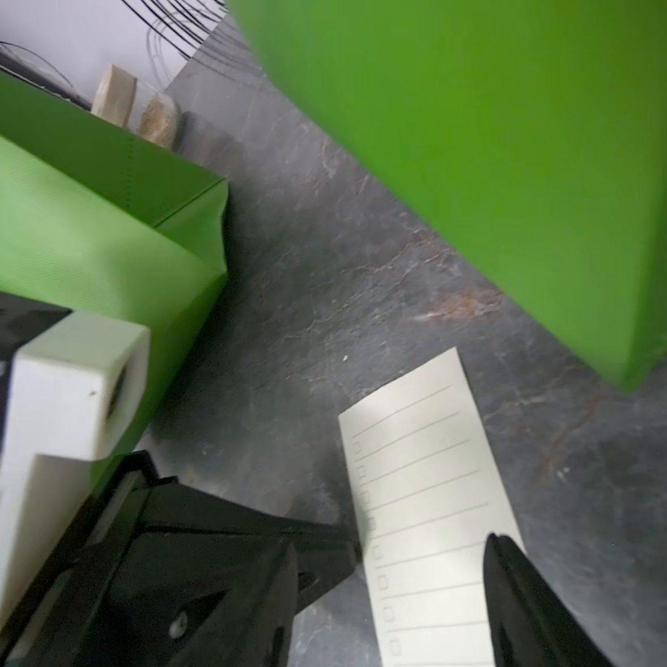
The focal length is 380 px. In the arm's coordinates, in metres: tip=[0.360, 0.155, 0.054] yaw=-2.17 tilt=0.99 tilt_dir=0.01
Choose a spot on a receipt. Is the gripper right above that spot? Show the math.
Receipt: at (420, 500)
Where the gripper would land: (478, 532)
Error right in the picture ≈ -0.024 m
Error up in the picture ≈ 0.008 m
Picture right, in the arm's axes = (cos(yaw), sin(yaw)) = (cos(-2.17), sin(-2.17)) = (-0.564, -0.826)
Picture up, in the arm's axes = (-sin(yaw), cos(yaw)) = (0.826, -0.564)
Move = error right * picture right + error up * picture up = -0.024 * (-0.564, -0.826) + 0.008 * (0.826, -0.564) = (0.020, 0.015) m
Goal = tip + move = (0.360, 0.155) + (0.020, 0.015) = (0.380, 0.170) m
Length of the move = sqrt(0.020^2 + 0.015^2) = 0.025 m
Lined up (within 0.02 m)? 0.025 >= 0.02, so no
